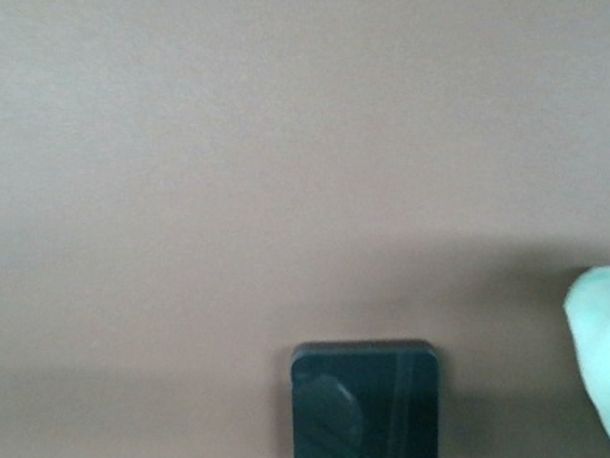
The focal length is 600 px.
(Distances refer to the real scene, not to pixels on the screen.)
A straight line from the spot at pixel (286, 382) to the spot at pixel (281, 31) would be 16.8 centimetres long.
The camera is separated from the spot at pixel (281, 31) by 28.1 centimetres.
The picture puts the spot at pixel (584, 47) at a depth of 27.8 centimetres.
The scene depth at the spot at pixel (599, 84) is 27.9 centimetres.
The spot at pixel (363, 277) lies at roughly 29.1 centimetres from the camera.
